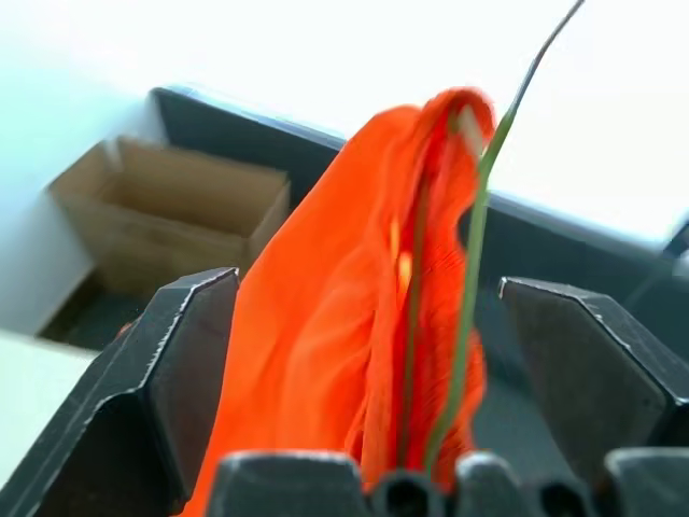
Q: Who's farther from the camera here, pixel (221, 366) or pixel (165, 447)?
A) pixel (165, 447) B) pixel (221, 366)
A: B
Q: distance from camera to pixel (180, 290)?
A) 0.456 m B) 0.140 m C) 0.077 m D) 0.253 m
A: C
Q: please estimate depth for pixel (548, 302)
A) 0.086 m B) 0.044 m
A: A
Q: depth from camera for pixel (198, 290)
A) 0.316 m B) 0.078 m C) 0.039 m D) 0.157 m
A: B
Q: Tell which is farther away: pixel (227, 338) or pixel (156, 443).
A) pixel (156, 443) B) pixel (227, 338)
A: B
